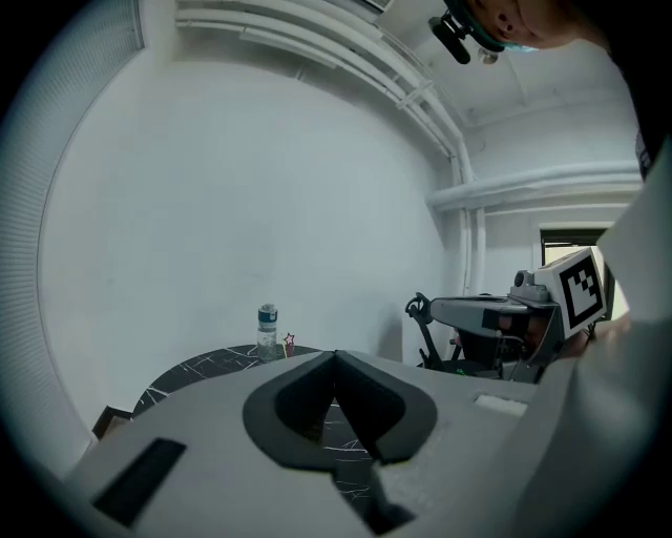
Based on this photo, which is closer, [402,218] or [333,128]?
[333,128]

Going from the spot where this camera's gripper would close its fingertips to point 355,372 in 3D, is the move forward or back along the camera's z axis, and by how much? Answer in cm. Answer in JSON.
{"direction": "back", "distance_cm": 3.0}

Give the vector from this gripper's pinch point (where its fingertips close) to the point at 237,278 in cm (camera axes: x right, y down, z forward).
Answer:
(-50.6, -0.9, 63.4)

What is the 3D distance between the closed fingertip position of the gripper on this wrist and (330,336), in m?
1.012

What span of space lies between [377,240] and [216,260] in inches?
42.88

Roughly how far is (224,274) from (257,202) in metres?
0.424

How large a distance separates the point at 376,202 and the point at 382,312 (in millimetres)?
917

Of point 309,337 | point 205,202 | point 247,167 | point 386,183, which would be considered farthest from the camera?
point 386,183

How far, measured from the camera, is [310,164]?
913 mm

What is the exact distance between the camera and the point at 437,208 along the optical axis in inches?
64.86

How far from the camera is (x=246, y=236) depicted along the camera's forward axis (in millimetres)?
760

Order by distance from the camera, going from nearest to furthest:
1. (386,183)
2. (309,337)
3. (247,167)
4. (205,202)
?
(205,202), (247,167), (309,337), (386,183)

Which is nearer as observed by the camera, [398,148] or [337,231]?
[337,231]

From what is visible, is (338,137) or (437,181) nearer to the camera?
(338,137)

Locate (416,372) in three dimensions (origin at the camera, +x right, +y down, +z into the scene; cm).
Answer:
(4.2, 5.3, 6.9)

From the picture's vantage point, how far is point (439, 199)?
4.892ft

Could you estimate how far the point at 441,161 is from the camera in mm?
1664

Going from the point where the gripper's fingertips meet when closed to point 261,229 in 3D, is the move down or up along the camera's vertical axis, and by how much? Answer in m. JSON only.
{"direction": "up", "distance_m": 0.274}

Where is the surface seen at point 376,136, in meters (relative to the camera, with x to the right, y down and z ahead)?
(0.394, -1.264, 1.201)

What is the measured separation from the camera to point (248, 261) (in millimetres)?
771

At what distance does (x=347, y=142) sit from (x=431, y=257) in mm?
1441

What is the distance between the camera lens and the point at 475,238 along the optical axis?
4.489 feet

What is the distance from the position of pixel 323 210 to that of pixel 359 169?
502mm

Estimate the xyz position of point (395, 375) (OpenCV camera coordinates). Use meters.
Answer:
(0.030, 0.052, 0.067)

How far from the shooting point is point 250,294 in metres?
0.779

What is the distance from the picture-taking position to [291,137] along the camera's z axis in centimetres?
83.4

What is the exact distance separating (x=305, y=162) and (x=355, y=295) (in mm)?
973
